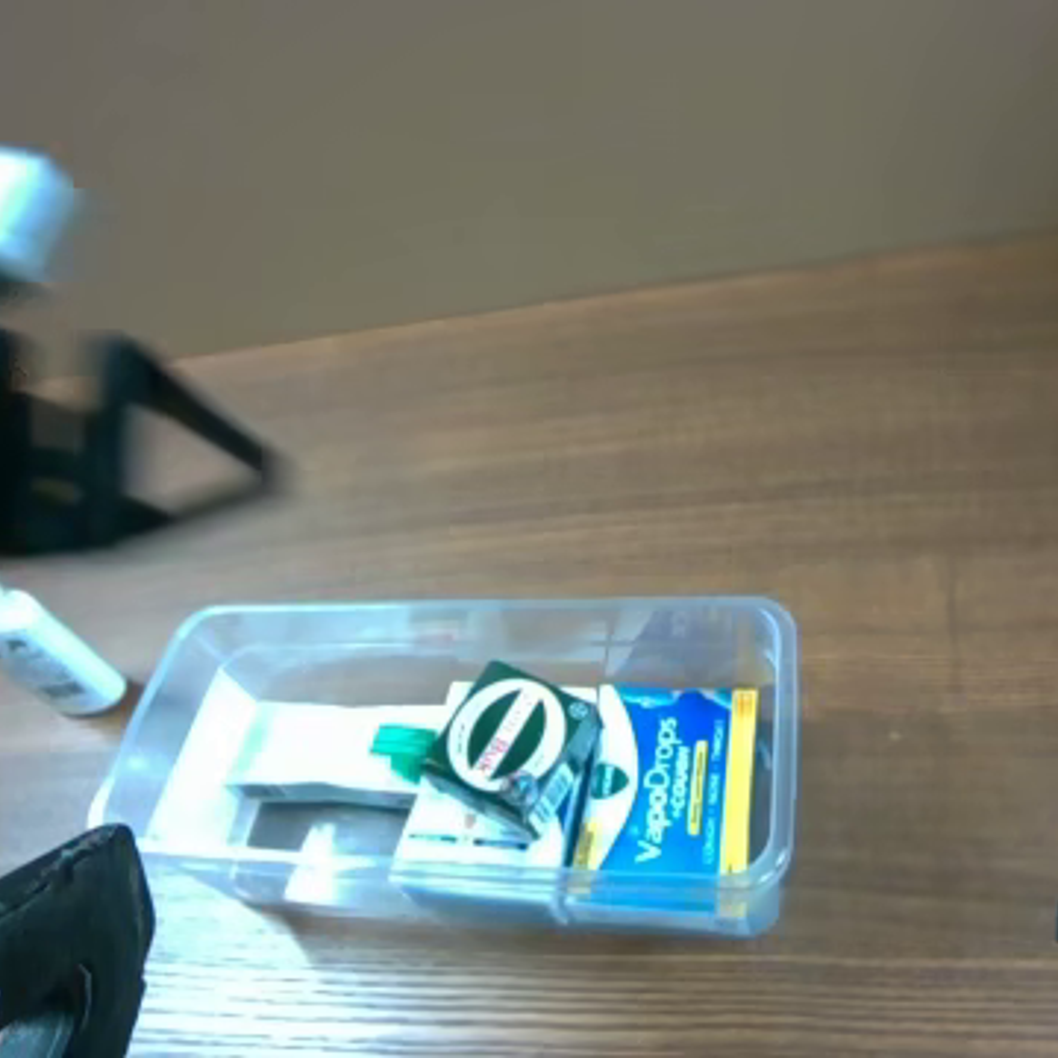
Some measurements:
**Question:** I'd like to know the width of the green Zam-Buk box. I need it in inches.
**Answer:** 2.6 inches wide.

**Question:** How far off is the small white bottle from whoever took this picture in inches?
**Answer:** Its depth is about 20.9 inches.

